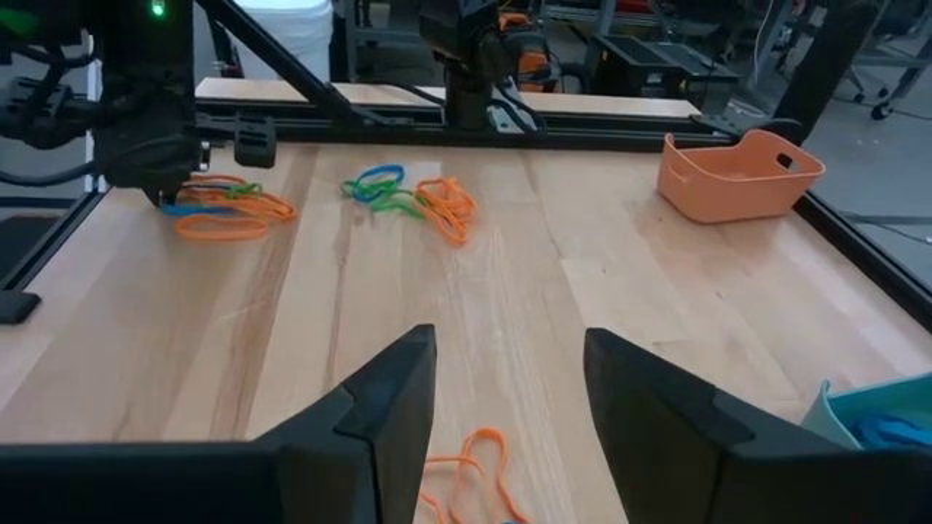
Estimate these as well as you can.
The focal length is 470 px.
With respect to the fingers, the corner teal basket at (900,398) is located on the right.
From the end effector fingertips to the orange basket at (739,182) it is 43.9 centimeters.
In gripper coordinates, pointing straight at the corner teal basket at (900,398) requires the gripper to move down.
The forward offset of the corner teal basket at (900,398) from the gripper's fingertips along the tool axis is 16.7 centimeters.
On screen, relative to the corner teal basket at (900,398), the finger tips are higher.
